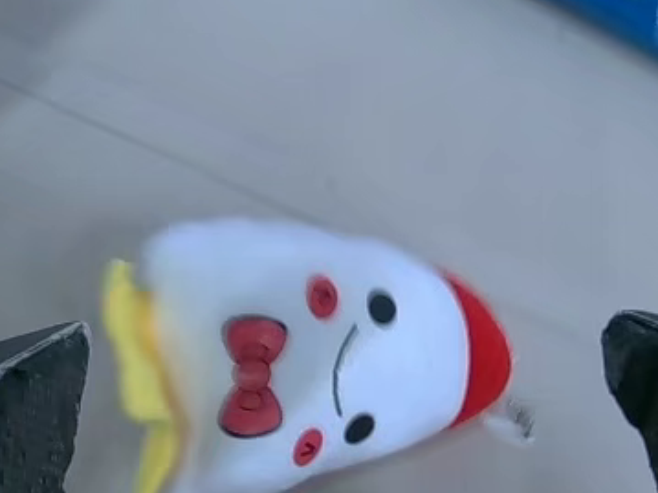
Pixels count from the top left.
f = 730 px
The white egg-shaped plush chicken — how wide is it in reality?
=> 61 mm
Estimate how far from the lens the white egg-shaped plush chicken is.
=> 160 mm
